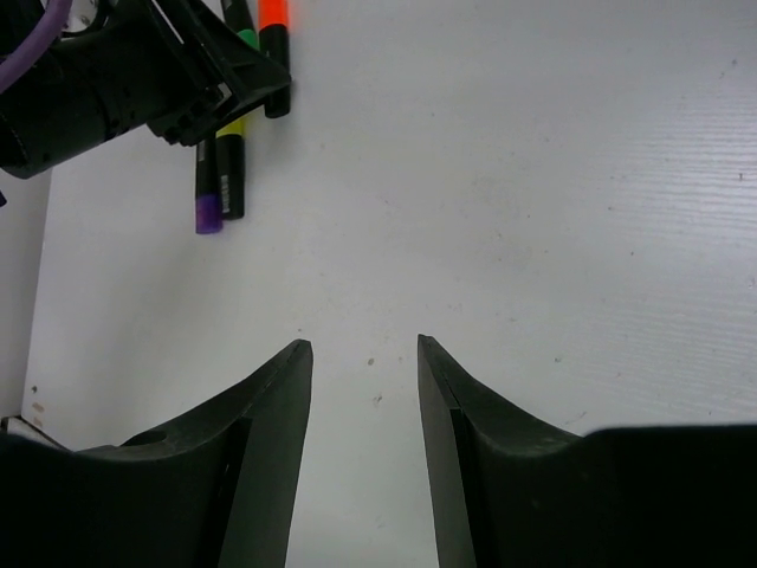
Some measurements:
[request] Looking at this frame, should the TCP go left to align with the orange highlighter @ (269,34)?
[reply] Yes
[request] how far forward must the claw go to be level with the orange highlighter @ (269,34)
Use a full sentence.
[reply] The fingertips would come level with the orange highlighter @ (269,34) after a forward move of 0.32m.
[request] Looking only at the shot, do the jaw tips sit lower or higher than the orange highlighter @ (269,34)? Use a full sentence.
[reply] In the shot, the jaw tips appear lower than the orange highlighter @ (269,34).
